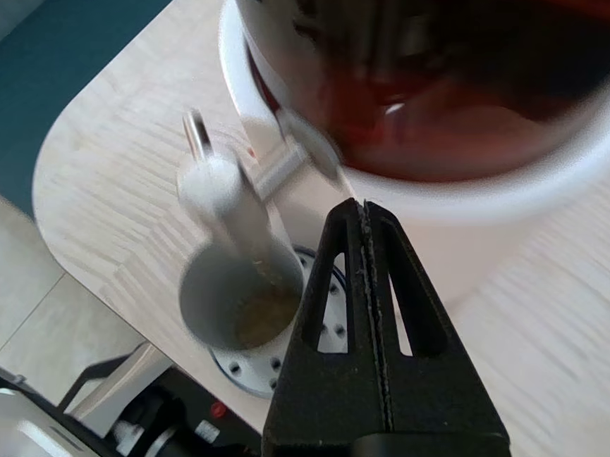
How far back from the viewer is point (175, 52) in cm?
53.7

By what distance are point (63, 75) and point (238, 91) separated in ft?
3.28

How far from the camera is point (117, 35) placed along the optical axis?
1.04m

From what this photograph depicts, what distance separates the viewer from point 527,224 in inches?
15.82

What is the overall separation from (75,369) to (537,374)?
1256mm

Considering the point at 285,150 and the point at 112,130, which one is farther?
the point at 112,130

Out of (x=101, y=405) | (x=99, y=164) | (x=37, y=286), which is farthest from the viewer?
(x=37, y=286)

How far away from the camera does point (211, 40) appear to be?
21.12 inches

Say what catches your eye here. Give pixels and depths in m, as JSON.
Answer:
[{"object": "tap", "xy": [220, 196], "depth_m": 0.155}, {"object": "cup", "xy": [217, 302], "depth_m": 0.296}]

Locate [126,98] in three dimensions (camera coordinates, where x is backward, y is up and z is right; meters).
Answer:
(-0.523, 0.149, -0.205)

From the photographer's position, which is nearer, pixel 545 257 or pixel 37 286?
pixel 545 257

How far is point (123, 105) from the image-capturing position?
519 millimetres

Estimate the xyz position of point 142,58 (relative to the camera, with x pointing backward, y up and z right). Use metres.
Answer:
(-0.542, 0.203, -0.194)

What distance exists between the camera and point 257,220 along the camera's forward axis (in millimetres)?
182

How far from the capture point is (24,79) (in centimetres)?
104.0

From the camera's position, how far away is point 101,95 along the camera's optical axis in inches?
20.87

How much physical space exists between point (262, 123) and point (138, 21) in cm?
100.8

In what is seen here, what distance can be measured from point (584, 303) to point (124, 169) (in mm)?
465
